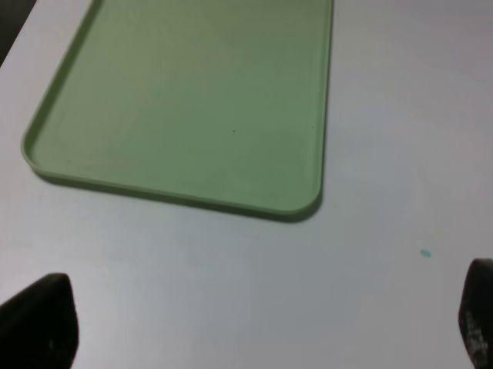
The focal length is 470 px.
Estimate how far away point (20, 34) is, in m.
0.493
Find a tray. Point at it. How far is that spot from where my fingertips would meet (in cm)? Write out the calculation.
Where the fingertips would meet: pixel (263, 301), depth ~ 12.4 cm
Tray: pixel (179, 100), depth ~ 46.3 cm
Ahead = object depth - fingertip depth = 46.3 - 12.4 = 33.9 cm
Right of the fingertips ~ -7.4 cm
Down from the fingertips ~ -11.7 cm
Total distance = sqrt(ahead**2 + right**2 + down**2) = sqrt(33.9**2 + (-7.4)**2 + (-11.7)**2) = 36.6 cm
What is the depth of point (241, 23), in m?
0.535
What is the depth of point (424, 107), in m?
0.495
